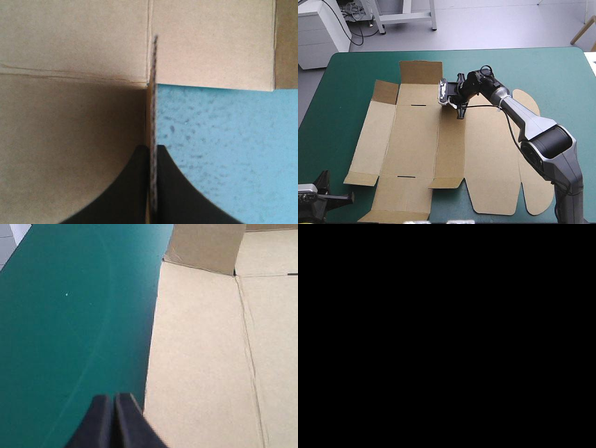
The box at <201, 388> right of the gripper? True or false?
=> true
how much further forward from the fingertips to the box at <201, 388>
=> ~0.186 m
